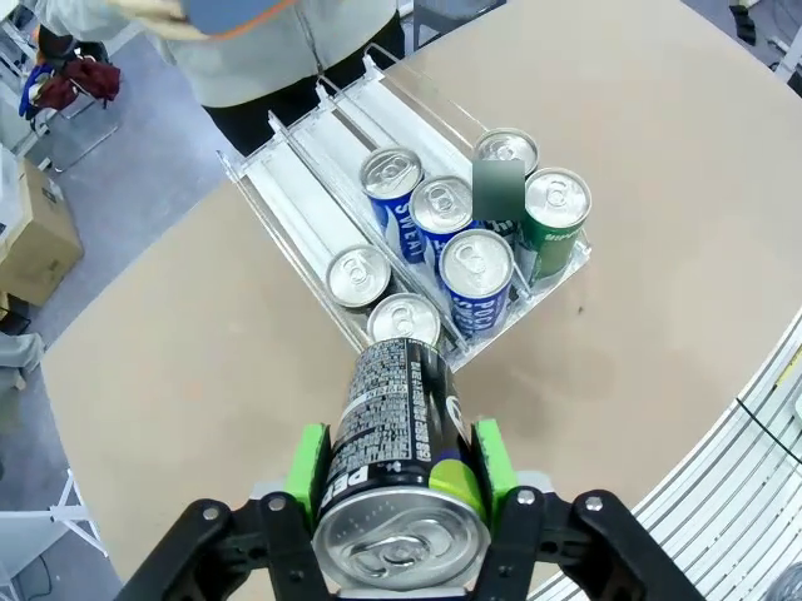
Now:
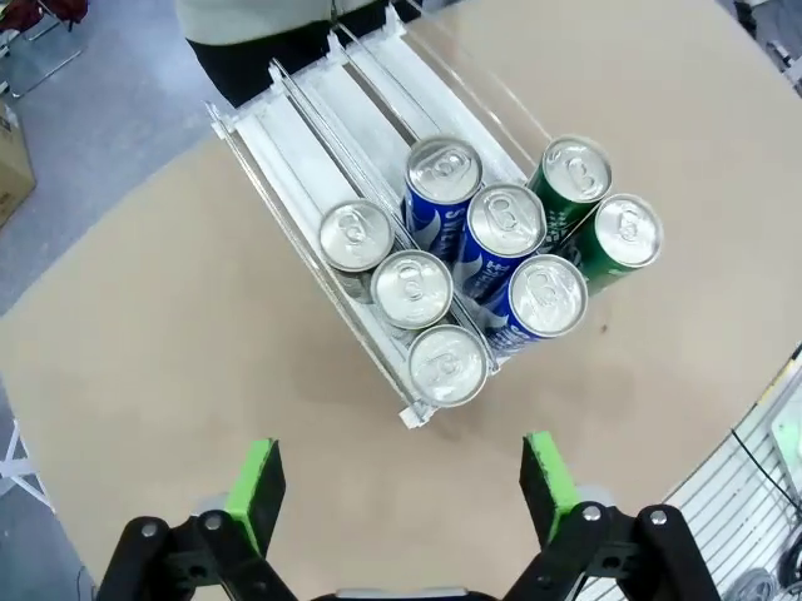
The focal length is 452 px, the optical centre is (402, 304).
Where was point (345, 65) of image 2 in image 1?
[333, 111]
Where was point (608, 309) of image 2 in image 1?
[582, 291]
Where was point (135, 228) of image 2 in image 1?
[164, 263]
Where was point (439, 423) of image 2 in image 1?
hidden
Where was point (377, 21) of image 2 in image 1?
[359, 71]
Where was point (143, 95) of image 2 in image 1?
[180, 166]
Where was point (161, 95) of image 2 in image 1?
[196, 165]
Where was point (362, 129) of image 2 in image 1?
[349, 162]
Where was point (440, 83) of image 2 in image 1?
[413, 114]
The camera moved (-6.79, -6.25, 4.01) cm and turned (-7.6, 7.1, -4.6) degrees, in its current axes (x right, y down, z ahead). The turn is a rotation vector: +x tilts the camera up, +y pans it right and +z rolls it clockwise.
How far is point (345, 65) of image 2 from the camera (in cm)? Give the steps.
In image 1: (333, 111)
Lens distortion: too large to triangulate
Depth ≈ 45.4 cm
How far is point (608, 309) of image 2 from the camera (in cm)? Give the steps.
In image 1: (582, 291)
Lens distortion: too large to triangulate
Depth ≈ 40.7 cm
